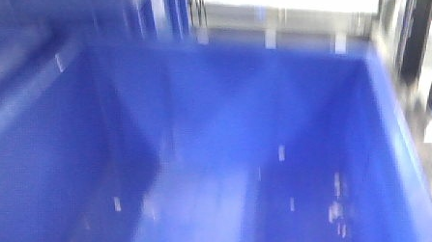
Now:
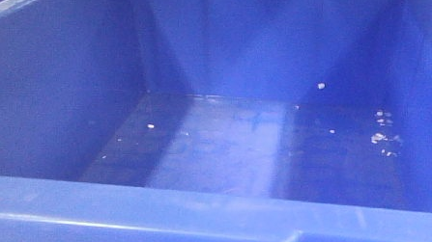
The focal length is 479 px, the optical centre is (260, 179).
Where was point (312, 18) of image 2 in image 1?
[271, 97]
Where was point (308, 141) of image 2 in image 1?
[269, 217]
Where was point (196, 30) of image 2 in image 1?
[160, 106]
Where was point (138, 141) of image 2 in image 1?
[106, 223]
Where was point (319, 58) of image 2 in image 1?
[278, 131]
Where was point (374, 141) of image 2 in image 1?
[331, 220]
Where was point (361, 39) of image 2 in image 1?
[318, 115]
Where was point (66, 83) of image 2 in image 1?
[33, 193]
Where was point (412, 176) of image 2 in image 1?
out of view
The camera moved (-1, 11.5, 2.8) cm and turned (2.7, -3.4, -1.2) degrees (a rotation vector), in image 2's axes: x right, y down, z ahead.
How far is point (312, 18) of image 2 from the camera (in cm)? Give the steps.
In image 1: (271, 97)
Lens distortion: small
With the camera's turn undone = (271, 97) rotated by (-2.7, 3.4, 1.2) degrees = (301, 120)
Parallax in y = 120 - 18 = 102 px
Pixels from centre = 120 - 179 = -59 px
Depth = (focal length · move down - pixels from centre · move ahead) / parallax = (479 · 11.5 - (-59) · 2.8) / 102 = (5508.5 - (-165.2)) / 102 = 5673.7 / 102 = 55.6 cm
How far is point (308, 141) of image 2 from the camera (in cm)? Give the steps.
In image 1: (269, 217)
Lens distortion: small
With the camera's turn undone = (269, 217) rotated by (-2.7, 3.4, 1.2) degrees = (297, 240)
Parallax in y = 240 - 141 = 99 px
Pixels from centre = 240 - 179 = 61 px
Depth = (focal length · move down - pixels from centre · move ahead) / parallax = (479 · 11.5 - 61 · 2.8) / 99 = (5508.5 - 170.8) / 99 = 5337.7 / 99 = 53.9 cm
